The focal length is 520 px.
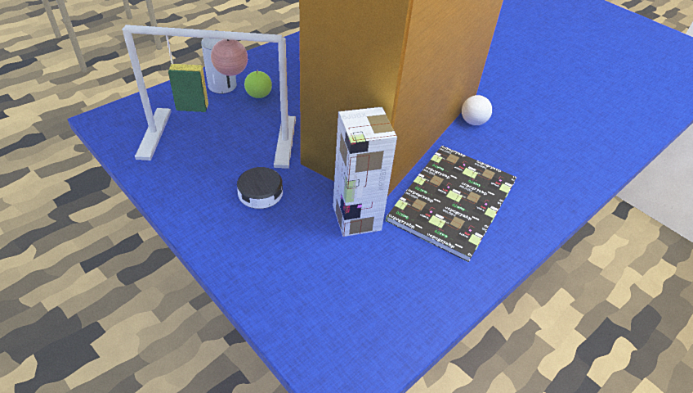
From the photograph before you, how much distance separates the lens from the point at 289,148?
107.8cm

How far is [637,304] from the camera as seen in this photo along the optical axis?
176.1cm

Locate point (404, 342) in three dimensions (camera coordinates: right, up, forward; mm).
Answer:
(90, -225, 801)

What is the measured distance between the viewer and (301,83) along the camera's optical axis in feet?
3.029

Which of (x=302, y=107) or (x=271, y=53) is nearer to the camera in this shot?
(x=302, y=107)

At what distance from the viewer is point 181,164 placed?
1.043 m

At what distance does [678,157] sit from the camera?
1860mm

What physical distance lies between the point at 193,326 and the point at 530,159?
111.1cm

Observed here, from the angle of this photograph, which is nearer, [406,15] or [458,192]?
[406,15]

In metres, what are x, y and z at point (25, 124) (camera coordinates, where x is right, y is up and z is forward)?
(-1.368, 0.305, 2.215)

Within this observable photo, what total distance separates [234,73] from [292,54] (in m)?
0.428

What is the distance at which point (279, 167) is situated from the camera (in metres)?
1.050

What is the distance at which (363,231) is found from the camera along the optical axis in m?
0.942

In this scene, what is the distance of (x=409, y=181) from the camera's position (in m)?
1.049

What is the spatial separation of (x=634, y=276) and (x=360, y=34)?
5.083 feet

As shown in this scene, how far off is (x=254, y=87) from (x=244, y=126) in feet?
0.327
